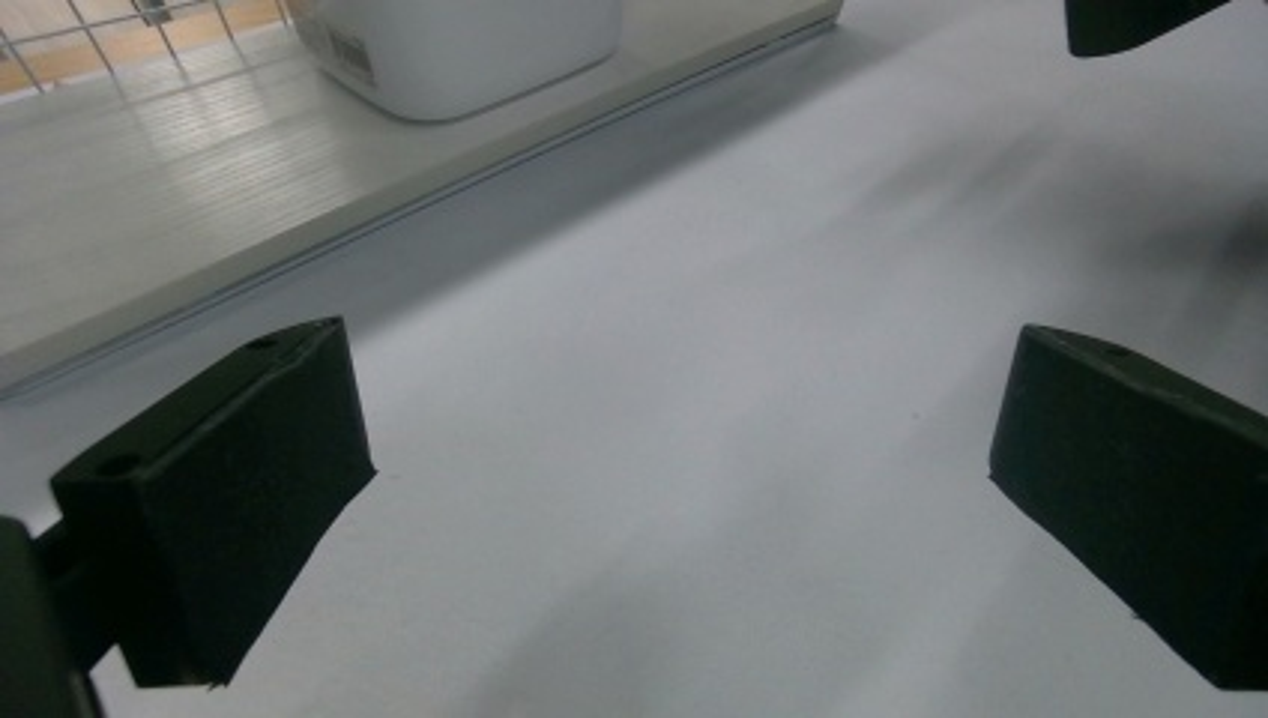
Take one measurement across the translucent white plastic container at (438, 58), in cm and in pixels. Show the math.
Physical size: about 11.0 cm
Edges: (321, 59), (596, 59)
Size in the image = 596 - 321 = 275 px
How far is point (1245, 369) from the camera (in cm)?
19.8
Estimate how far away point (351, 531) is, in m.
0.155
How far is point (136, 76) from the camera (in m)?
0.272
